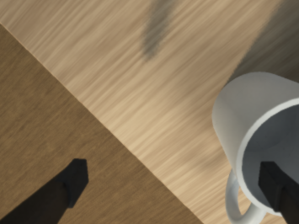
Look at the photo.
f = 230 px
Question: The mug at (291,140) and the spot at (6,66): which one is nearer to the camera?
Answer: the mug at (291,140)

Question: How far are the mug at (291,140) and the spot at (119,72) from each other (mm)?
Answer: 148 millimetres

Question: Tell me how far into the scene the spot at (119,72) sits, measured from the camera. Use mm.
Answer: 186 millimetres

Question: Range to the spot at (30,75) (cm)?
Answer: 109.4 centimetres

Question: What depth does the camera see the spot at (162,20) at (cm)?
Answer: 17.0 centimetres

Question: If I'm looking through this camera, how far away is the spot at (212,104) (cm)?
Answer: 18.7 centimetres

